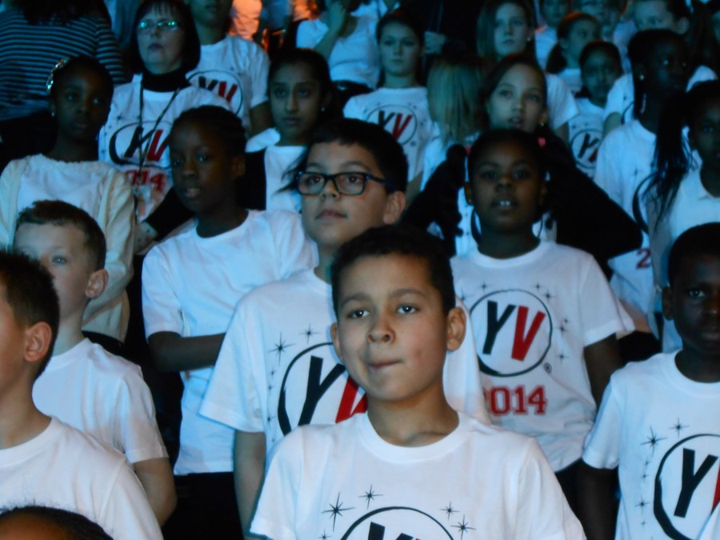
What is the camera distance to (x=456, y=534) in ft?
7.16

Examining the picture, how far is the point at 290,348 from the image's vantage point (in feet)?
9.41

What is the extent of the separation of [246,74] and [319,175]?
8.60ft

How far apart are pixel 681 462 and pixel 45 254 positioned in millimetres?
1791

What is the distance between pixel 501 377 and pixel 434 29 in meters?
4.25

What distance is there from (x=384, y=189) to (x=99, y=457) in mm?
1226

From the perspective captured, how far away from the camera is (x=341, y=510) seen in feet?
7.43

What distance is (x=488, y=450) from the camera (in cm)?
225

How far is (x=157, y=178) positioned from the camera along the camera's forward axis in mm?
4695

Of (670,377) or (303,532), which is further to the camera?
(670,377)

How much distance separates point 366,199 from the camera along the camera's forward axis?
312cm

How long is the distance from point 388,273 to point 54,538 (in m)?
1.14

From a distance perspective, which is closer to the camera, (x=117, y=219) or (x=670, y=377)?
(x=670, y=377)

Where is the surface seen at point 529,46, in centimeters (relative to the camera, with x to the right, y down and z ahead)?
(92, -122, 595)

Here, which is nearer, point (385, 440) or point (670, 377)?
point (385, 440)

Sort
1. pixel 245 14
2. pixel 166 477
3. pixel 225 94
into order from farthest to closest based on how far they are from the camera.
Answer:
pixel 245 14 > pixel 225 94 > pixel 166 477

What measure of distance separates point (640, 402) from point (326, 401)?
0.83 meters

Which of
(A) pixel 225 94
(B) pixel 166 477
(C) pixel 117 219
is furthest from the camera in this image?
(A) pixel 225 94

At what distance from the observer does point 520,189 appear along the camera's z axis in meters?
3.62

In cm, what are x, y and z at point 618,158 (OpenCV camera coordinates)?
(114, -49, 482)

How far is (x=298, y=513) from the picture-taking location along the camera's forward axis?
233 centimetres

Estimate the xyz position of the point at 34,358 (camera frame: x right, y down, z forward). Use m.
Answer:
(-0.73, 0.20, 2.45)

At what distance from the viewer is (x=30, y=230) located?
306cm
